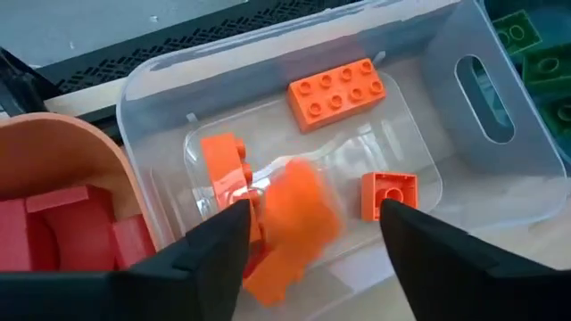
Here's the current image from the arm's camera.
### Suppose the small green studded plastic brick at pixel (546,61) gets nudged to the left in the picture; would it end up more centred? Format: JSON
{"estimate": "yes"}

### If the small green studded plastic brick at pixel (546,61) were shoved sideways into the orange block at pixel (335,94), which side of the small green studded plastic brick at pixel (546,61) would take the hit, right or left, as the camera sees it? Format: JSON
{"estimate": "left"}

